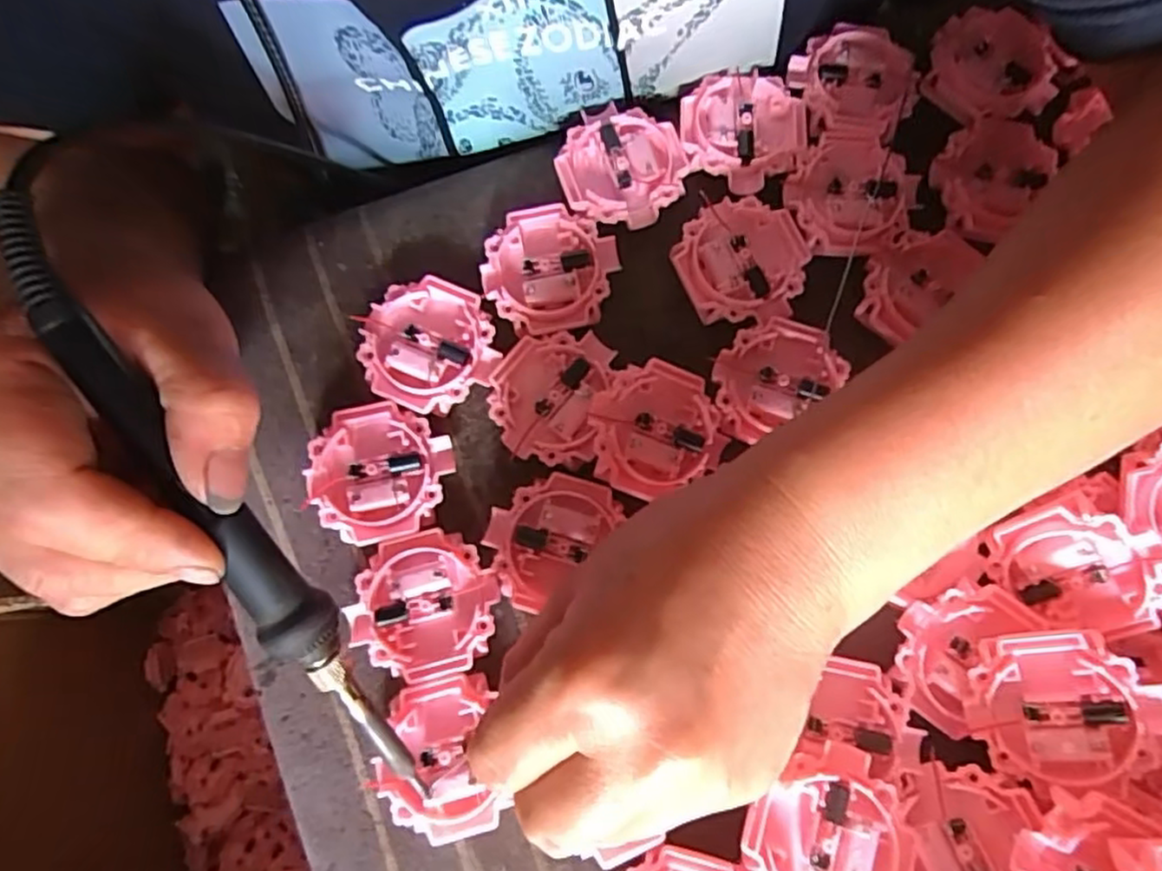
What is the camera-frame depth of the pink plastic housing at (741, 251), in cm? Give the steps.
Opposite edges: (669, 256), (811, 256)
Real size parallel to the image plane ≈ 5.8 cm
Size in pixels = 811 - 669 = 142 px
Focal length ≈ 690 px
Distance from the camera = focal length · real size / size in pixels = 690 · 5.8 / 142 = 28.2 cm
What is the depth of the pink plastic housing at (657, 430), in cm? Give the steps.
Opposite edges: (652, 359), (652, 500)
Real size parallel to the image plane ≈ 5.4 cm
Size in pixels = 500 - 359 = 141 px
Distance from the camera = focal length · real size / size in pixels = 690 · 5.4 / 141 = 26.4 cm
